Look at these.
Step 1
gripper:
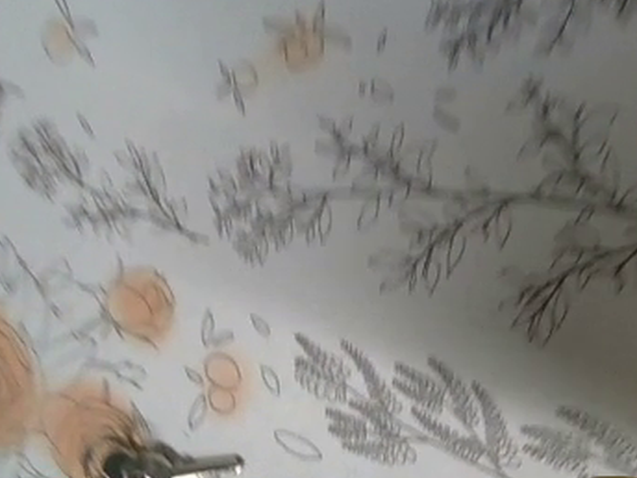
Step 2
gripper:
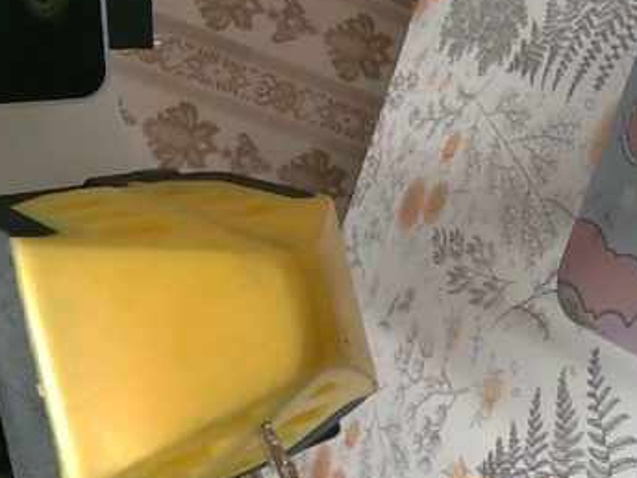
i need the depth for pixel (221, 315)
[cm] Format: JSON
{"estimate_cm": 8.6}
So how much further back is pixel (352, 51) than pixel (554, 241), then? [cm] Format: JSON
{"estimate_cm": 39.3}
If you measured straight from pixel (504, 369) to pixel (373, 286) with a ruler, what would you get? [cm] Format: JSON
{"estimate_cm": 20.5}
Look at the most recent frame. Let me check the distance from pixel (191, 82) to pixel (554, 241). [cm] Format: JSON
{"estimate_cm": 45.7}
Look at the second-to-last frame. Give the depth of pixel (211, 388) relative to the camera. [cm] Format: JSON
{"estimate_cm": 16.3}
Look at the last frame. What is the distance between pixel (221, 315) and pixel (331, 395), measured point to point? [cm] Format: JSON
{"estimate_cm": 2.1}
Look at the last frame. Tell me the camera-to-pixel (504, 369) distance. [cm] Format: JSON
{"estimate_cm": 33.8}
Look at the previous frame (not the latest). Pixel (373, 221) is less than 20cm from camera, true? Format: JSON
{"estimate": true}
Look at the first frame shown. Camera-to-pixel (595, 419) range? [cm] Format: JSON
{"estimate_cm": 13.0}
